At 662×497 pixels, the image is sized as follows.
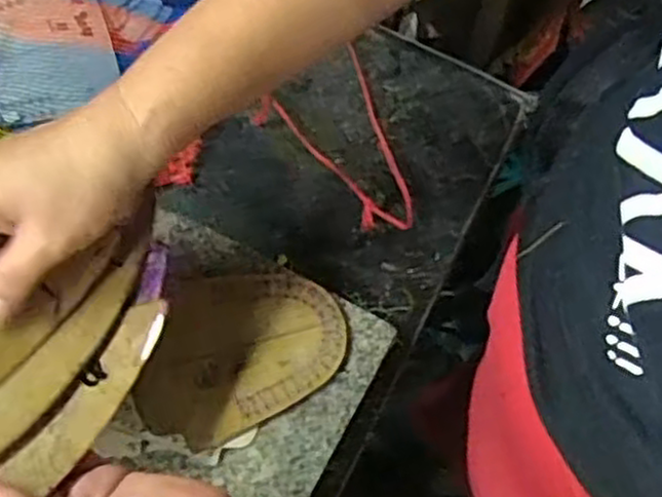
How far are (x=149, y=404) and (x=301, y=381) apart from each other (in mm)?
85

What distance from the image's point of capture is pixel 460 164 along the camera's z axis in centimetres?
50.4

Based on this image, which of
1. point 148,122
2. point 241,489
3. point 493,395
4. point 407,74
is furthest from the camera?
point 407,74

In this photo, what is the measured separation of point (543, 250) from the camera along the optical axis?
37.3cm

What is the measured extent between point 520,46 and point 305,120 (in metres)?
0.810

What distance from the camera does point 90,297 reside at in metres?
0.376

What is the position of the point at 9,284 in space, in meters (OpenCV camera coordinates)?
(-0.145, 0.016, 0.339)

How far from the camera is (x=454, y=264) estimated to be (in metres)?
0.478

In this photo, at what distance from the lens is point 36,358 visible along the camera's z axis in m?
0.357

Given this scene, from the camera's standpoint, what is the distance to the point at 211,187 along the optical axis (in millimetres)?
495

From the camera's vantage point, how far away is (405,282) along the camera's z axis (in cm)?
47.6

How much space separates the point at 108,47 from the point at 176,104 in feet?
0.716

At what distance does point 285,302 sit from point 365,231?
0.074 meters

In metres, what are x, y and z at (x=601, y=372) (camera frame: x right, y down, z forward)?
(0.114, 0.052, 0.323)

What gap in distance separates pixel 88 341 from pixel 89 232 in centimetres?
6.4

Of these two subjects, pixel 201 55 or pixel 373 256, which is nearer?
pixel 201 55

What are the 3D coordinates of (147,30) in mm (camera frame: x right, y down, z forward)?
(-126, -150, 519)

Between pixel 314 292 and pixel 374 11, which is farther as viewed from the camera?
pixel 314 292

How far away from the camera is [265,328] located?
1.453ft

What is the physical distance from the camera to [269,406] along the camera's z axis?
427 mm

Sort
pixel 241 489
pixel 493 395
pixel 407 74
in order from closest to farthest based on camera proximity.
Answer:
pixel 241 489
pixel 493 395
pixel 407 74

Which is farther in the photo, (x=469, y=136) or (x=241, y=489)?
(x=469, y=136)

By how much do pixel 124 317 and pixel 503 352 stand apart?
220mm
